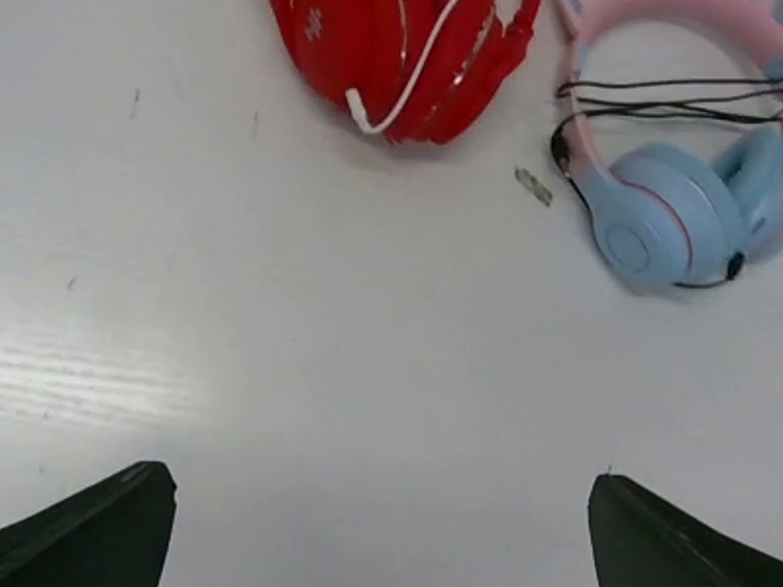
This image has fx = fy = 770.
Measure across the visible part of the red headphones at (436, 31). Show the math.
Actual span ≈ 14.5 cm
Opposite edges: (281, 31), (532, 31)
Span in pixels = 532 - 281 = 251 px
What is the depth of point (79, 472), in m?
0.395
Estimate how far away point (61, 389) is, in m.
0.394
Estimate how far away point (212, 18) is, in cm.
42.7
